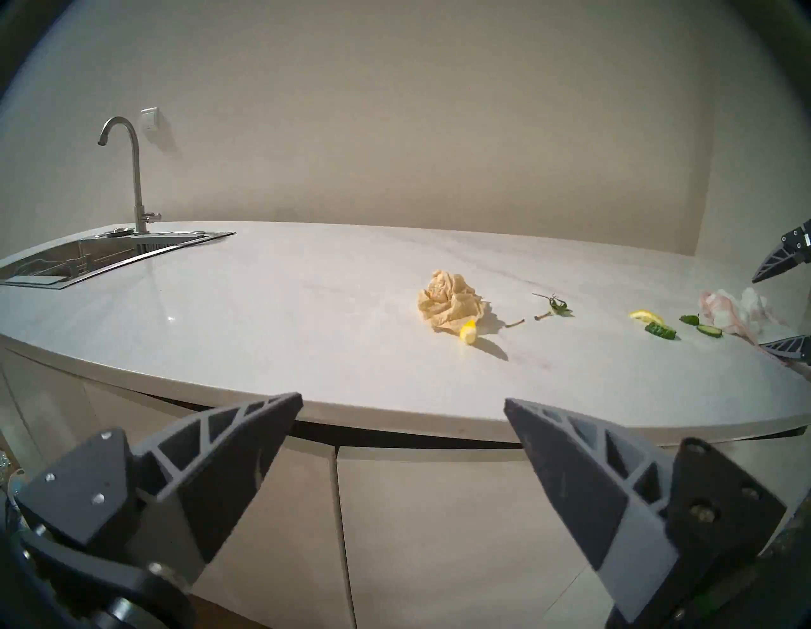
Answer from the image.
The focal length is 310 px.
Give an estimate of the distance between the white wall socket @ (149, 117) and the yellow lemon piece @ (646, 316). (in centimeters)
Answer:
The distance from the white wall socket @ (149, 117) to the yellow lemon piece @ (646, 316) is 156.0 cm.
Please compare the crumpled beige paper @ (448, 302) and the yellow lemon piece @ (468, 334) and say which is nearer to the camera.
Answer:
The nearer to the camera, of the crumpled beige paper @ (448, 302) and the yellow lemon piece @ (468, 334), is the yellow lemon piece.
